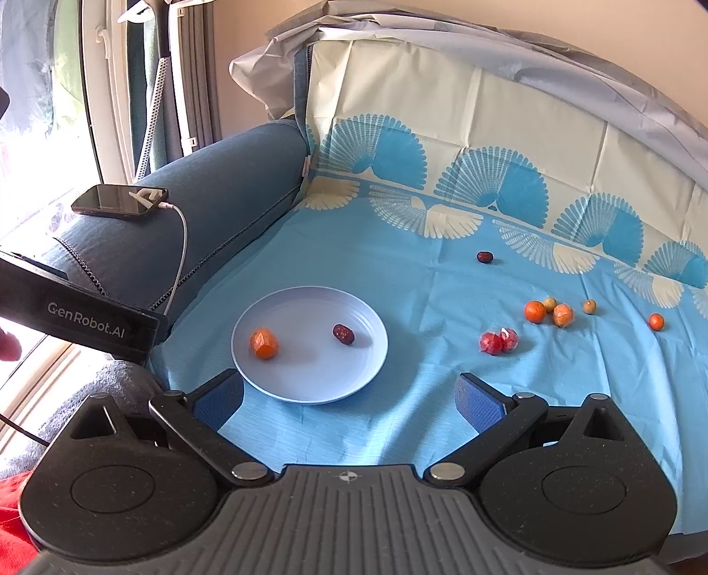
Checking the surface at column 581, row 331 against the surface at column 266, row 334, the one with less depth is the surface at column 266, row 334.
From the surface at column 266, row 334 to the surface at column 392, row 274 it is 25.2 cm.
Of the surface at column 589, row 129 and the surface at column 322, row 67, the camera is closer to the surface at column 589, row 129.
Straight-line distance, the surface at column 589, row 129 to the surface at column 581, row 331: 46.3 cm.
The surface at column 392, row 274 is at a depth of 56.8 cm.
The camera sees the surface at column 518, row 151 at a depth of 64.1 cm.
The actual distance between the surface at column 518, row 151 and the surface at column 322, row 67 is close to 50.0 cm.
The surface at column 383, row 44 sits 62.0 cm from the camera.
